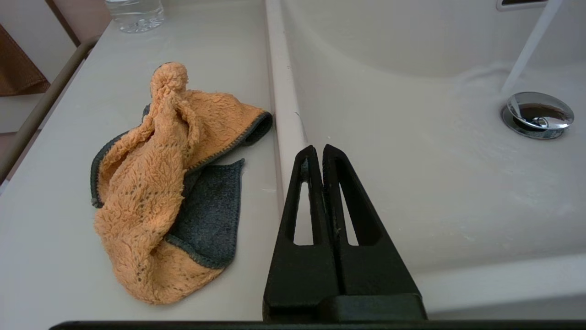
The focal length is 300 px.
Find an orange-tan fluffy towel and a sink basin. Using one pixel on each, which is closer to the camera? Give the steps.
Orange-tan fluffy towel: at (165, 198), depth ≈ 17.7 cm
Sink basin: at (391, 68), depth ≈ 37.8 cm
Compare the depths: 17.7 < 37.8
Closer: orange-tan fluffy towel
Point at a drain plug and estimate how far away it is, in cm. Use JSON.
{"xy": [538, 116], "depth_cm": 31.1}
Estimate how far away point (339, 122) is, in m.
0.32
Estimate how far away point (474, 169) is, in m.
0.28
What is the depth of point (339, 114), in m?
0.33
